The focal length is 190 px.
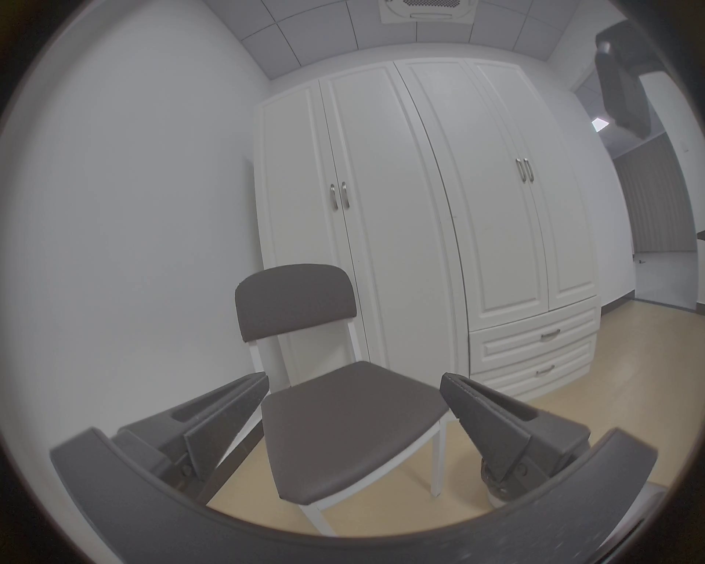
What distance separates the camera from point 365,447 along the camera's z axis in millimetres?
263

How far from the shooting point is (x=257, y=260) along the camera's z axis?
3.465 feet

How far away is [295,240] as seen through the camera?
76.0 centimetres

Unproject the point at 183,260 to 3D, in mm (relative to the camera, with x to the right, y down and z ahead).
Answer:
(-658, -87, 593)

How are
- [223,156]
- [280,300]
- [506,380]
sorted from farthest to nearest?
[223,156]
[506,380]
[280,300]

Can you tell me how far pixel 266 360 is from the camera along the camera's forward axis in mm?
895

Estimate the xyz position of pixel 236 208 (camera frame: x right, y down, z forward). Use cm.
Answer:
(-63.8, -41.2, 92.5)

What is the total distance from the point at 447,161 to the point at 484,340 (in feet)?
2.33

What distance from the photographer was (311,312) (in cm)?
58.7

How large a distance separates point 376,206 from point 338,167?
23.3 centimetres

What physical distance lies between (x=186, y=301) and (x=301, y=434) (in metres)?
0.64

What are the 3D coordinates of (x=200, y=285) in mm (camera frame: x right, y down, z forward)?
(-622, 12, 662)

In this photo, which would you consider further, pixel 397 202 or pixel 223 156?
pixel 223 156

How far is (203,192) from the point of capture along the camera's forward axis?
27.63 inches

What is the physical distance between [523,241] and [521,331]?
358mm

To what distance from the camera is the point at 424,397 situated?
0.37 m

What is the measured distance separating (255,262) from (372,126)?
92.4 cm

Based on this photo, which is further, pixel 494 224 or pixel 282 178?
pixel 282 178

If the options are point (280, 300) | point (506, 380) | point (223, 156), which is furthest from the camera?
point (223, 156)

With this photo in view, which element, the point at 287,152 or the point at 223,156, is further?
the point at 223,156

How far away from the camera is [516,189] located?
1.852ft

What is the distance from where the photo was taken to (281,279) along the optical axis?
1.849 feet

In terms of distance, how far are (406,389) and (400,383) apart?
32 millimetres
